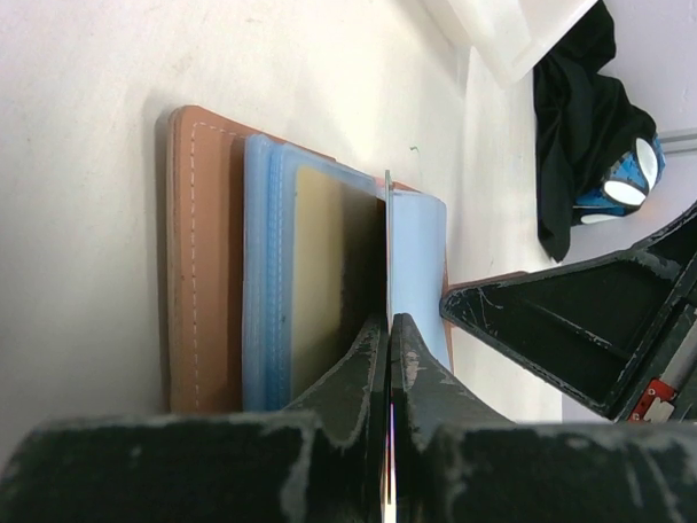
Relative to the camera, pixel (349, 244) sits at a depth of 14.3 centimeters.
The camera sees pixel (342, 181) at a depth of 13.9 centimeters.
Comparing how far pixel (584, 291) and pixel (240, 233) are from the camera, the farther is pixel (584, 291).
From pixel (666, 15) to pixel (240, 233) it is 64.2 centimeters.
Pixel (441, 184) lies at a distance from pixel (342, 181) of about 11.9 centimeters.
